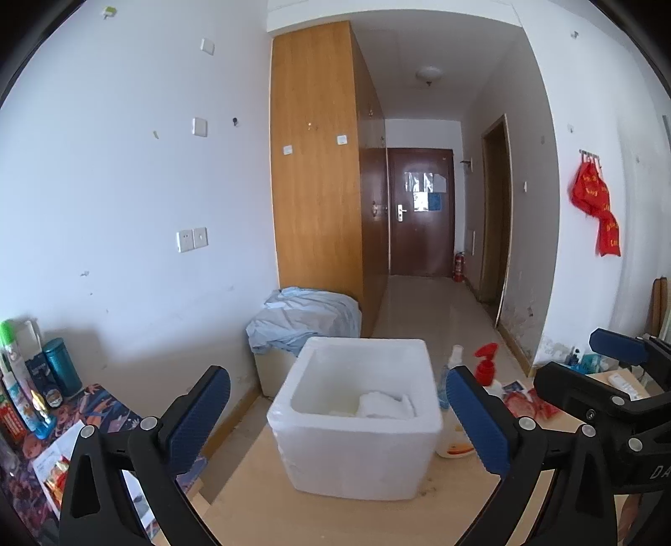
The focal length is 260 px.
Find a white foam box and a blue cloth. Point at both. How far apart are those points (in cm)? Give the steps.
White foam box: at (357, 445), depth ≈ 21.8 cm
Blue cloth: at (306, 319), depth ≈ 137.8 cm
Gap in the image plane ≈ 18.2 cm
Depth gap = 137.8 - 21.8 = 116.0 cm
Straight-line distance = √(gap in the image plane² + depth gap²) = √(18.2² + 116.0²) = 117.4 cm
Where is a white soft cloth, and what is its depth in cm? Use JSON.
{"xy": [386, 405], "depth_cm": 34.7}
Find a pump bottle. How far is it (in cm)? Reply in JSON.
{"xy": [487, 370], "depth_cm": 26.3}
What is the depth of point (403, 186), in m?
3.571
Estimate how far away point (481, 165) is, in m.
2.445
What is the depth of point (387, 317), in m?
2.586
